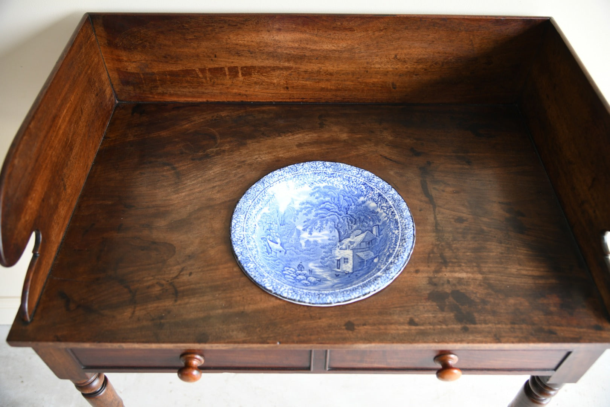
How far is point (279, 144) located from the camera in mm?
1077

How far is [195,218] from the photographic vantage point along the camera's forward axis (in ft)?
3.10

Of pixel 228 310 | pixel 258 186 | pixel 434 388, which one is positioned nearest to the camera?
pixel 228 310

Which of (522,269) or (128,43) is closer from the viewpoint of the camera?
(522,269)

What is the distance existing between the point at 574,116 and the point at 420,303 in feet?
1.63

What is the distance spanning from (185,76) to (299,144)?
1.06 ft

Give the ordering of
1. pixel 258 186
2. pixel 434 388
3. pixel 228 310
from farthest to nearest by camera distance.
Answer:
pixel 434 388 > pixel 258 186 > pixel 228 310

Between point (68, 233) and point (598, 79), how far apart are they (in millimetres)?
1247

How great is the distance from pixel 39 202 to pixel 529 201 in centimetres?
93

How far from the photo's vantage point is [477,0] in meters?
1.07

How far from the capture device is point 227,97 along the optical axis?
46.1 inches

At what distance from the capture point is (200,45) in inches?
42.7

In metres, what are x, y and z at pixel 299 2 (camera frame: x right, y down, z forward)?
(-0.01, -0.45, 1.07)

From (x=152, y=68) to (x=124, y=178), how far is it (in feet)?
0.94

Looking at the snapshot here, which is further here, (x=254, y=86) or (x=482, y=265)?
(x=254, y=86)

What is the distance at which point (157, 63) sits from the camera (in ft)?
3.66

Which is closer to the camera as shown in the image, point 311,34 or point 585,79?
point 585,79

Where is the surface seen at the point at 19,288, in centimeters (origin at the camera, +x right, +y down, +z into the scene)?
(-91, 27, 154)

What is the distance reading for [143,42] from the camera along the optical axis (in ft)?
3.57

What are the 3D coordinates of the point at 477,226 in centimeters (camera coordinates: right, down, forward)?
(33, 4, 93)

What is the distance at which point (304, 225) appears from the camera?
1.01 metres

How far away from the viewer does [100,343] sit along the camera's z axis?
766 millimetres

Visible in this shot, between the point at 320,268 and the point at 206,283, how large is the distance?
0.76 ft
